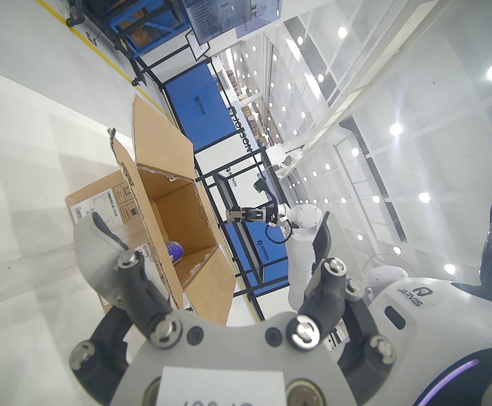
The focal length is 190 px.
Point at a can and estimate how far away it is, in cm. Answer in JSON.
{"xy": [175, 248], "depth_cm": 51.0}
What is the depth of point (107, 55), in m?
1.986
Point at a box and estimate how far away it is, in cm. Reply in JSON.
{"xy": [163, 164], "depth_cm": 40.2}
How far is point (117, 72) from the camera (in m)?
2.111
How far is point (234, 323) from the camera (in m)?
2.323
